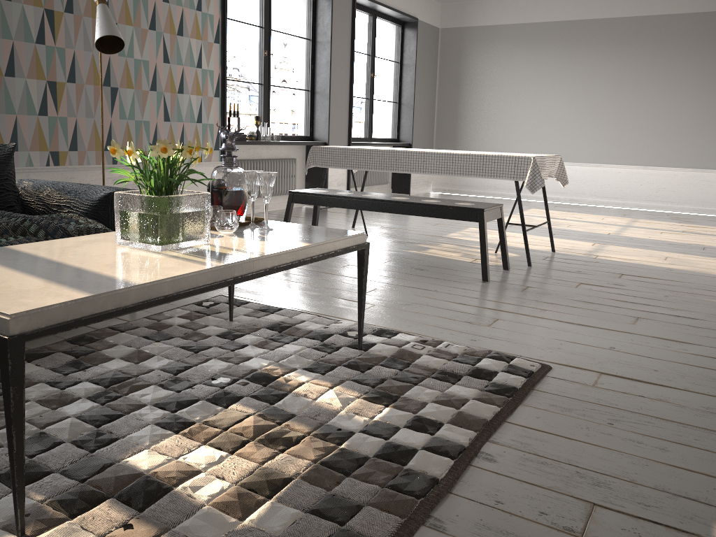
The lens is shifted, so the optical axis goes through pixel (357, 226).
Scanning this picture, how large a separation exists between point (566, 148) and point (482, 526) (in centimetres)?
836

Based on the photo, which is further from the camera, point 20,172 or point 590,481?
point 20,172

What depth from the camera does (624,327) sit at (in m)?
3.03

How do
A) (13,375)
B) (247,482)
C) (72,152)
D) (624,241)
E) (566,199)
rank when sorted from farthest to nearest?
1. (566,199)
2. (624,241)
3. (72,152)
4. (247,482)
5. (13,375)

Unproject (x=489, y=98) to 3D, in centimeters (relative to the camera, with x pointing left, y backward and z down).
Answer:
(-205, -960, -199)

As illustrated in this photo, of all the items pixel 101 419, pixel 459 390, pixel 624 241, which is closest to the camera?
pixel 101 419

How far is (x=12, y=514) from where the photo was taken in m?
1.39

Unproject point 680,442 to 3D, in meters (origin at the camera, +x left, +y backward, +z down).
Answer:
(-0.98, -1.87, 0.66)

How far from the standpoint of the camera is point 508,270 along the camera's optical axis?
168 inches

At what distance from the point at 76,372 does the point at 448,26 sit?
879cm

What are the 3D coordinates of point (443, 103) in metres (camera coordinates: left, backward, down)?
(-1.38, -10.00, -1.99)

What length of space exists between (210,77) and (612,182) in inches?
234

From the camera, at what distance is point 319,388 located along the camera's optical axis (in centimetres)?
211

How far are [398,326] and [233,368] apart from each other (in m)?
0.91

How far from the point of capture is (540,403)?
2.12m

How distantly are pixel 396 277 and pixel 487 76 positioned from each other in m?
6.47

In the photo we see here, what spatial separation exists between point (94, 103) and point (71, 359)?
290cm

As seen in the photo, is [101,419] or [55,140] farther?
[55,140]

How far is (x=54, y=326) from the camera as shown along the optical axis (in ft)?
4.30

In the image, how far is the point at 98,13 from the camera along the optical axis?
3.60 meters

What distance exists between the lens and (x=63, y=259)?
69.4 inches

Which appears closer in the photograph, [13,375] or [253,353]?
[13,375]

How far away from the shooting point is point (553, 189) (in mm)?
9252
